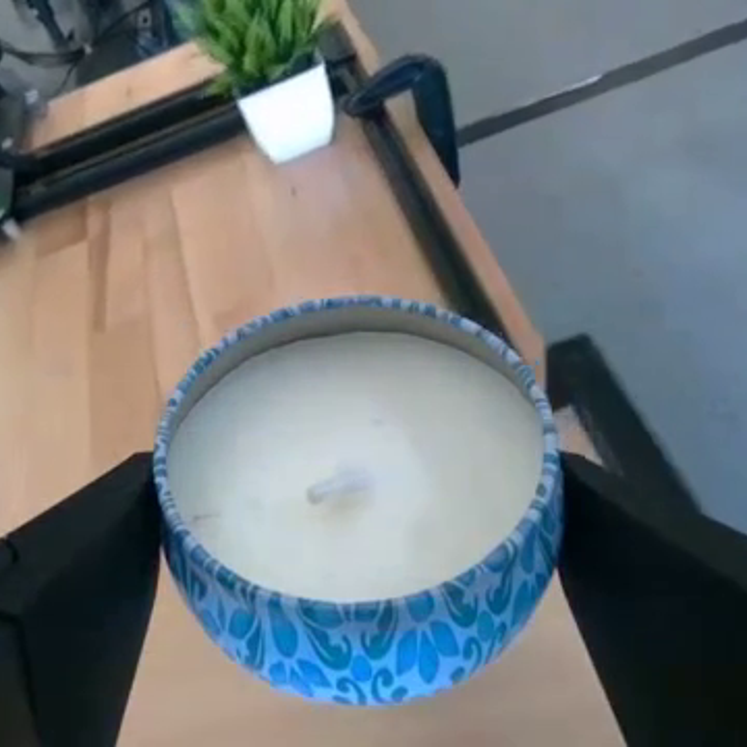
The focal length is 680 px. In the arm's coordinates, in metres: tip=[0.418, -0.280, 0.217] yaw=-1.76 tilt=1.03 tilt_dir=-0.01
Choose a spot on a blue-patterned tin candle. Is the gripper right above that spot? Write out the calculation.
Blue-patterned tin candle: at (353, 488)
Where the gripper would land: (365, 483)
Offset right in the picture ≈ 0.000 m
Offset up in the picture ≈ -0.006 m
Picture right, in the arm's axes = (cos(yaw), sin(yaw)) = (cos(-1.76), sin(-1.76)) = (-0.188, -0.982)
Picture up, in the arm's axes = (-sin(yaw), cos(yaw)) = (0.982, -0.188)
Move = offset right * picture right + offset up * picture up = 0.000 * (-0.188, -0.982) + (-0.006) * (0.982, -0.188) = (-0.006, 0.001) m
Target = tip + move = (0.418, -0.280) + (-0.006, 0.001) = (0.412, -0.279) m
Distance to move = sqrt((-0.006)^2 + 0.001^2) = 0.006 m
Lined up (within 0.02 m)? 0.006 < 0.02, so yes
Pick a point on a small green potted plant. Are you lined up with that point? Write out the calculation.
Small green potted plant: at (270, 61)
Where the gripper would land: (365, 483)
Offset right in the picture ≈ -0.072 m
Offset up in the picture ≈ 0.398 m
Picture right, in the arm's axes = (cos(yaw), sin(yaw)) = (cos(-1.76), sin(-1.76)) = (-0.188, -0.982)
Picture up, in the arm's axes = (-sin(yaw), cos(yaw)) = (0.982, -0.188)
Move = offset right * picture right + offset up * picture up = -0.072 * (-0.188, -0.982) + 0.398 * (0.982, -0.188) = (0.404, -0.004) m
Target = tip + move = (0.418, -0.280) + (0.404, -0.004) = (0.822, -0.284) m
Distance to move = sqrt(0.404^2 + (-0.004)^2) = 0.404 m
Lined up (within 0.02 m)? 0.404 >= 0.02, so no
